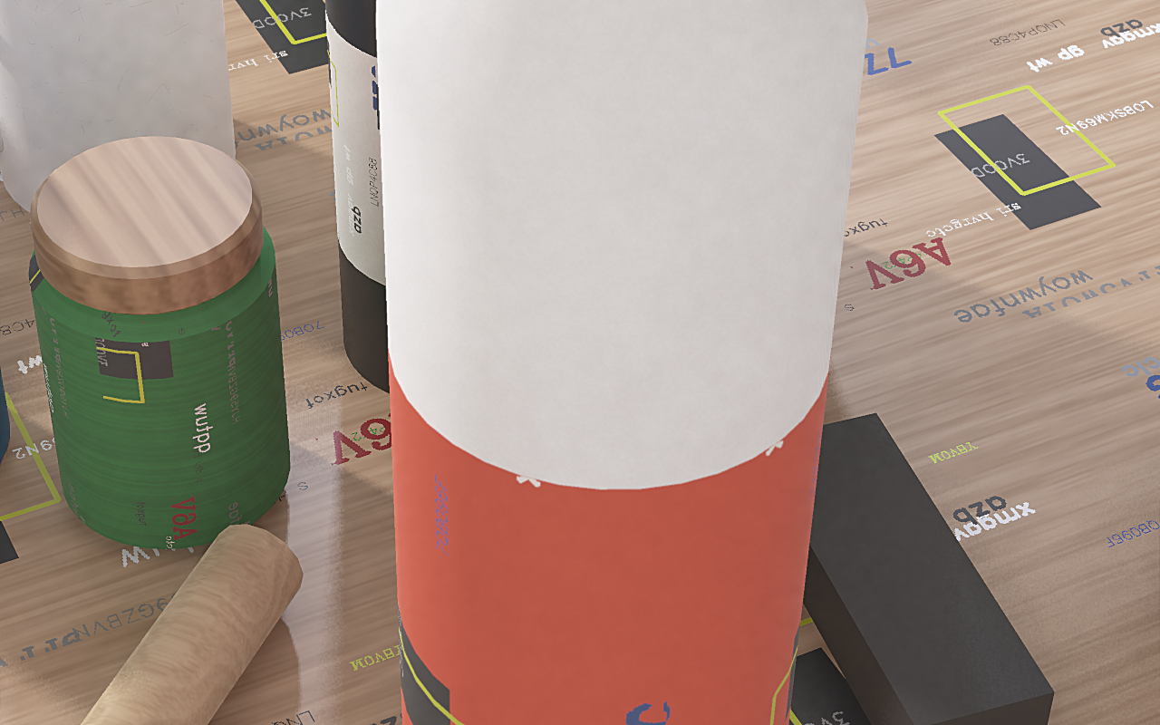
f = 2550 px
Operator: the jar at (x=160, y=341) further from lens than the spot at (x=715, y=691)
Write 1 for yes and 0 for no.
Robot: 1
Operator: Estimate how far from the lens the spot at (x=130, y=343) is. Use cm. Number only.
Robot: 62.1
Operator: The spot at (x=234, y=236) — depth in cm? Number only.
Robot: 62.1
